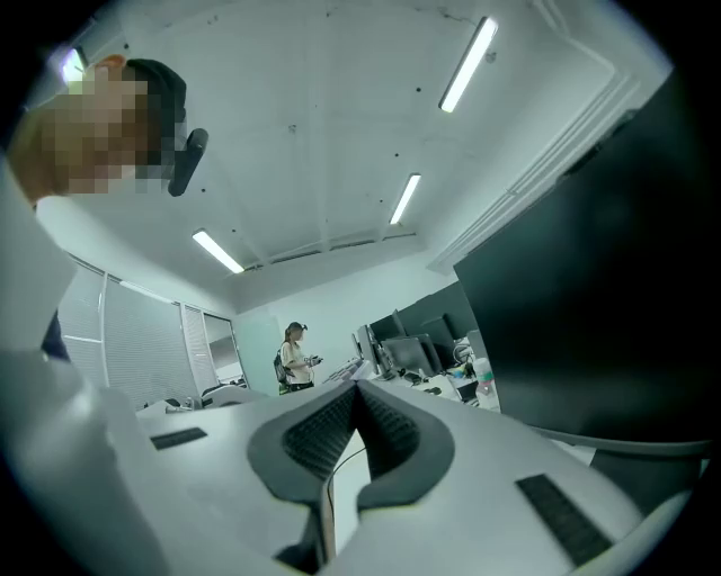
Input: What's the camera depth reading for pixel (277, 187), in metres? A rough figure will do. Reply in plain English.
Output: The camera is 2.3 metres from pixel (277, 187).
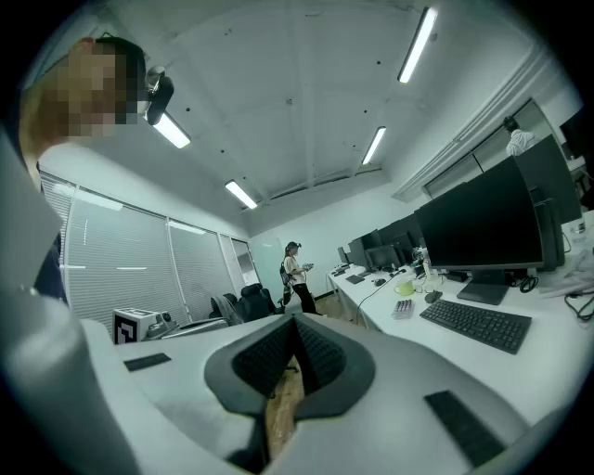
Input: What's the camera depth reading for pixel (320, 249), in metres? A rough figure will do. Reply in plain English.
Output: The camera is 3.9 metres from pixel (320, 249).
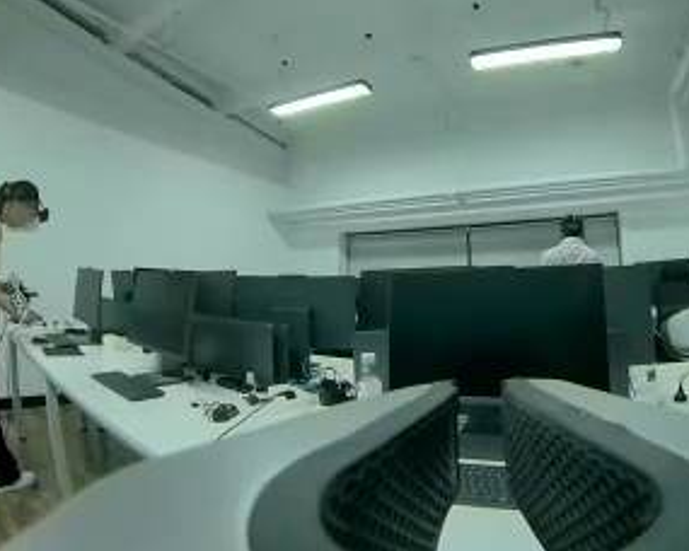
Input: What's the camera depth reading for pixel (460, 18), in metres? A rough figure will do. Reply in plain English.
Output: The camera is 2.5 metres from pixel (460, 18).
